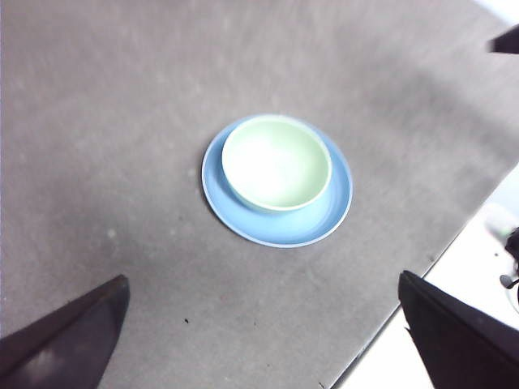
Prompt: If the gripper were to line up with the bowl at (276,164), would it shift left or right?
1. right
2. left
Response: 1.

Prompt: Looking at the image, is the plate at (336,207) situated on the gripper's left or right?
1. left
2. right
Response: 2.

